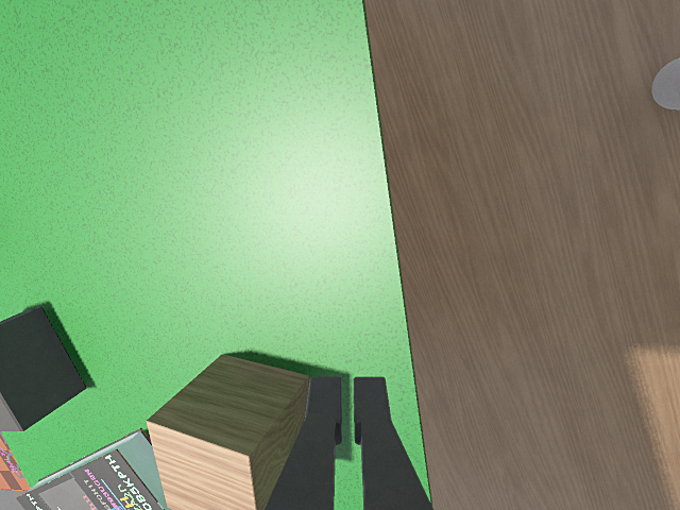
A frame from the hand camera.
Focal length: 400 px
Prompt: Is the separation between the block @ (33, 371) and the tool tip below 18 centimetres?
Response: no

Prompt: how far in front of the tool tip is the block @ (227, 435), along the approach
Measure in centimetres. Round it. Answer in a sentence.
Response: Ignoring sideways offset, the block @ (227, 435) is ahead of the fingertips along the approach axis by 4 centimetres.

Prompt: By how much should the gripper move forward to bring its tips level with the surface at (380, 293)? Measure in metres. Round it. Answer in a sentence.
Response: Counting only the direction the gripper points, the surface at (380, 293) is ahead of the jaw tips by 0.06 metres.

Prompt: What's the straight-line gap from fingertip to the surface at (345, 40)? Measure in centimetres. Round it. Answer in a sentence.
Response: From the end effector fingertips to the surface at (345, 40) it is 12 centimetres.

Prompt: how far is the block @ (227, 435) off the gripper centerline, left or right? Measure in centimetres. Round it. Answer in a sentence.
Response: The horizontal offset in the image from the tool tip to the block @ (227, 435) is 5 centimetres left.

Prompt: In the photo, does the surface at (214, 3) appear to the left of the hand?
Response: yes

